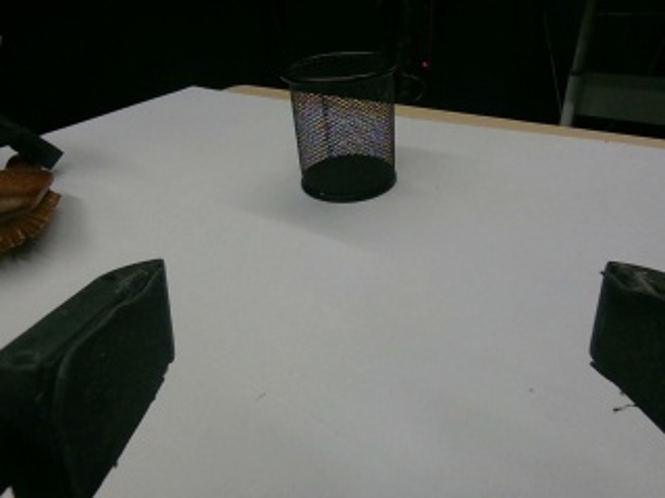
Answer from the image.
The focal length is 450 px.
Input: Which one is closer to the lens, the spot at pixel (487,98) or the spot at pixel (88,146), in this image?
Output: Of the spot at pixel (487,98) and the spot at pixel (88,146), the lower depth value goes to the spot at pixel (88,146).
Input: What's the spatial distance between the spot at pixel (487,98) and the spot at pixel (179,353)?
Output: The spot at pixel (179,353) lies at a distance from the spot at pixel (487,98) of about 202.1 cm.
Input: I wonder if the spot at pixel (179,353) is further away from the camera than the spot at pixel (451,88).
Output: no
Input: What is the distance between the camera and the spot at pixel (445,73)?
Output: The scene depth at the spot at pixel (445,73) is 202.6 cm.
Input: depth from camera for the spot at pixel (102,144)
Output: The spot at pixel (102,144) appears at a camera distance of 53.3 cm.
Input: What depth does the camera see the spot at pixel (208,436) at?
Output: Measured from the camera, the spot at pixel (208,436) is 19.9 cm away.
